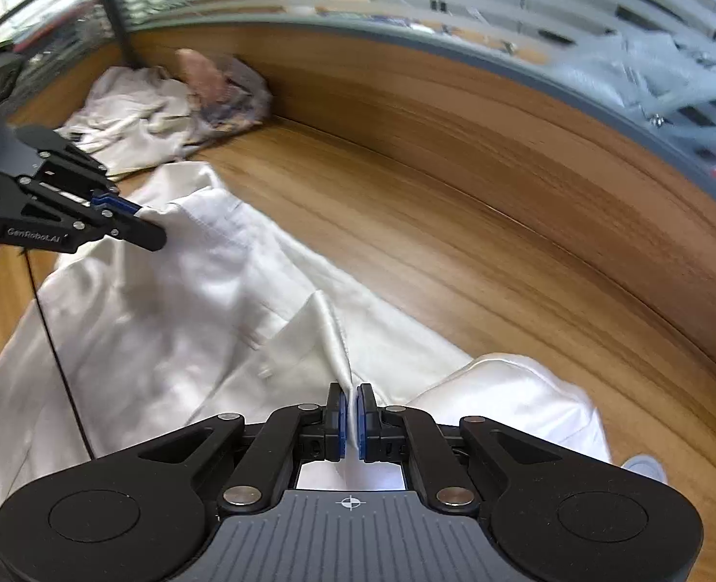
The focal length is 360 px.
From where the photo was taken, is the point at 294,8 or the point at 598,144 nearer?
the point at 598,144

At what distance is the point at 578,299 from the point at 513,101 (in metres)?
0.17

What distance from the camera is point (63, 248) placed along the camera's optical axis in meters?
0.16

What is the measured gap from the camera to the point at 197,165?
35.4 centimetres

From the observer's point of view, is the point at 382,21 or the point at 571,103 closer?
the point at 571,103

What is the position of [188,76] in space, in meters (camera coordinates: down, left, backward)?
(-0.278, 0.214, -0.369)

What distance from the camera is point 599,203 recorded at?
0.764 feet

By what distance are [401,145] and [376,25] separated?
0.12 meters

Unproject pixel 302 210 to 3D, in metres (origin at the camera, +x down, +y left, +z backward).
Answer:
(-0.076, 0.052, -0.332)

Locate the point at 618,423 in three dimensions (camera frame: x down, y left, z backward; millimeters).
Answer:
(97, -197, -207)

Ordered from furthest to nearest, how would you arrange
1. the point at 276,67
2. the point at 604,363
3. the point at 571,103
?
the point at 276,67 → the point at 604,363 → the point at 571,103

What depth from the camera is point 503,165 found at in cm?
27.8

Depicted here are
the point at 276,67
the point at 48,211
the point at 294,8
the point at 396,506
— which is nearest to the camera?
the point at 396,506

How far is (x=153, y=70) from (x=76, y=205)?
568 mm

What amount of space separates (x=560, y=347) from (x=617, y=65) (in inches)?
8.33

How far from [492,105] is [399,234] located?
0.14 m

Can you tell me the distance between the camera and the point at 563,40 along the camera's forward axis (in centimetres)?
17.2

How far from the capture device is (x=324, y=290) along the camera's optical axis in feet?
0.91

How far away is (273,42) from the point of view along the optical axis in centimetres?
33.0

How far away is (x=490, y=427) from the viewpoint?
82mm

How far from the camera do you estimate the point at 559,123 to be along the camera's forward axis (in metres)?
0.21

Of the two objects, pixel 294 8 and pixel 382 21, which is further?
pixel 294 8

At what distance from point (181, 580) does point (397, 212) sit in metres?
0.32
